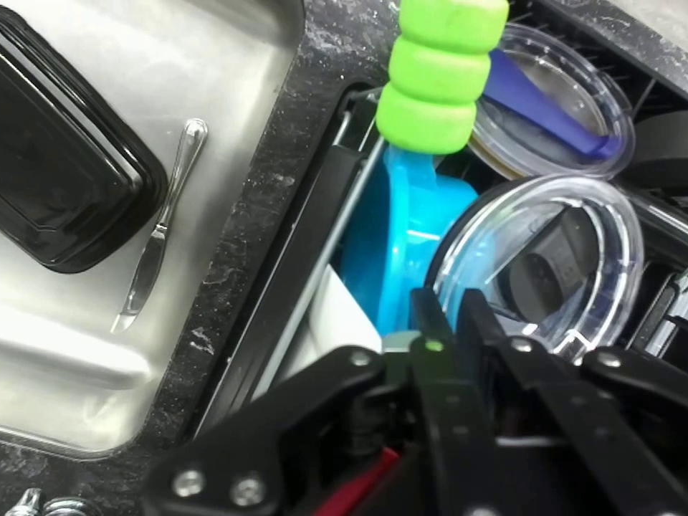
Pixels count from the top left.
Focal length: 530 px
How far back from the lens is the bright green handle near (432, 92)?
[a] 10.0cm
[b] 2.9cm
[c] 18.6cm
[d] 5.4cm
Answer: c
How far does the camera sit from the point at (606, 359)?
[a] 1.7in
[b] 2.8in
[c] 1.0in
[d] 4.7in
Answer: d
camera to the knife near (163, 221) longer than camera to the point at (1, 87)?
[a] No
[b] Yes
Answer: b
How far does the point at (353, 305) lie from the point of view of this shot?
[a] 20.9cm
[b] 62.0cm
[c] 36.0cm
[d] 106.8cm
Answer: a
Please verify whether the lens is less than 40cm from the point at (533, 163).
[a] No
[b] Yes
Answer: b
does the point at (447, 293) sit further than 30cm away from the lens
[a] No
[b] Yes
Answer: a
